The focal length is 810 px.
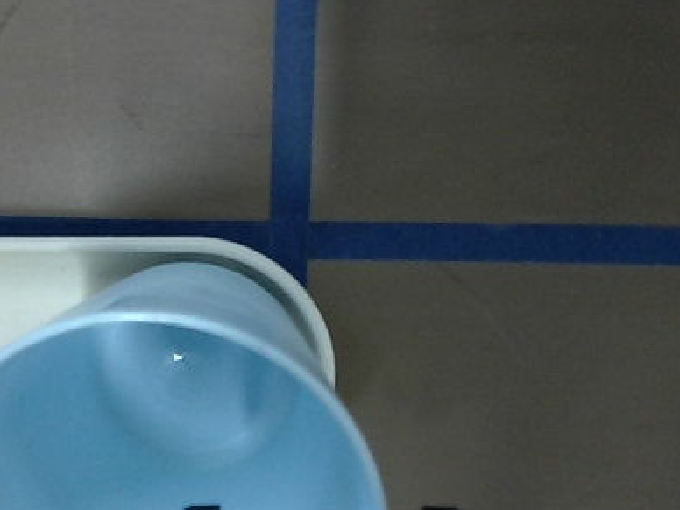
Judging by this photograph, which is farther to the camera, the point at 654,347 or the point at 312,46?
the point at 654,347

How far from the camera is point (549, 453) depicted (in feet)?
0.732

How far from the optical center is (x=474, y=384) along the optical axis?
217 millimetres

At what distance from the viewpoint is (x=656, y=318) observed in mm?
218

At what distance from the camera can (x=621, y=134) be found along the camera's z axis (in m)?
0.207

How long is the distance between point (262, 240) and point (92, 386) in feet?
0.185

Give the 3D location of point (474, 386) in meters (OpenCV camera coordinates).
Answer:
(0.035, 0.035, 0.217)

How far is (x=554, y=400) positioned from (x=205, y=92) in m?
0.121

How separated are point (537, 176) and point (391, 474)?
0.286 ft

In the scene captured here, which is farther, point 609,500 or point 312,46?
point 609,500

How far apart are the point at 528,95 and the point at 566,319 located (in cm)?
5.8

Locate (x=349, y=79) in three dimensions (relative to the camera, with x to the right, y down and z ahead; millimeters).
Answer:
(2, -42, 198)

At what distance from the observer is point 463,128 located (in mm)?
203

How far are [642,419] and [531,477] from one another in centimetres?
3.3

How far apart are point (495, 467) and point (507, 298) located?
4.7 centimetres

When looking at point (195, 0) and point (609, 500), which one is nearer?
point (195, 0)

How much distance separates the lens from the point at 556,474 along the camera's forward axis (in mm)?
225

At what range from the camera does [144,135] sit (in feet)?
0.644

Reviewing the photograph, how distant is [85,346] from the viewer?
19.8 centimetres

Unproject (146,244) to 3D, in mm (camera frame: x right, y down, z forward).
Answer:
(-47, -3, 196)

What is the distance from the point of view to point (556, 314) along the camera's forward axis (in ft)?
0.705
